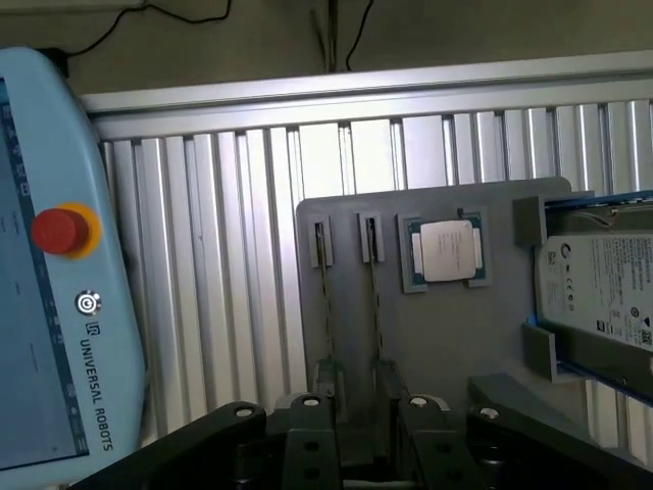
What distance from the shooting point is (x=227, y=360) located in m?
0.304

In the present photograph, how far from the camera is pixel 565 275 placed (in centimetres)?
25.7

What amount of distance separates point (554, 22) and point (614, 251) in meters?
1.221

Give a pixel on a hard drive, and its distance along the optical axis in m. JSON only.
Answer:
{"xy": [603, 290], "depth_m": 0.225}

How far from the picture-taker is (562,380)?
10.39 inches

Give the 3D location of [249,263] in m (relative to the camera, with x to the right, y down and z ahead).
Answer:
(-0.058, 0.011, 0.306)

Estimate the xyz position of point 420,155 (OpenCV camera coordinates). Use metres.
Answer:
(0.072, -0.071, 0.304)

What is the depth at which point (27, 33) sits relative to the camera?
112.2cm

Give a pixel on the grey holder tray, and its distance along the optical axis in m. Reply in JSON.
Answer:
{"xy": [449, 346], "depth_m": 0.300}

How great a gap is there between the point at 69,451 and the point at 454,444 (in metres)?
0.301

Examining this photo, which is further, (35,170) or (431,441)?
(35,170)

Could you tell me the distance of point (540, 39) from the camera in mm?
1123

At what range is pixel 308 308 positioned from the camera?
0.302 metres

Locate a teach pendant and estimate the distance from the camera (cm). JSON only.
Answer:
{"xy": [61, 305], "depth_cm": 26.7}

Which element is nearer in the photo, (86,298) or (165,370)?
(86,298)

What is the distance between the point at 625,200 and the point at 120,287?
305 mm

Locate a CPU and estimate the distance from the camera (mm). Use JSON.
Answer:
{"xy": [448, 249], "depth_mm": 286}

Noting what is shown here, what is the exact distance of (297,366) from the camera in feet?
0.999

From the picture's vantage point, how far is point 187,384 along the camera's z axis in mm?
304

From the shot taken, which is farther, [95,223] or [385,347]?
[385,347]

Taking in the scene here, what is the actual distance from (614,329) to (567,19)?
49.61 inches
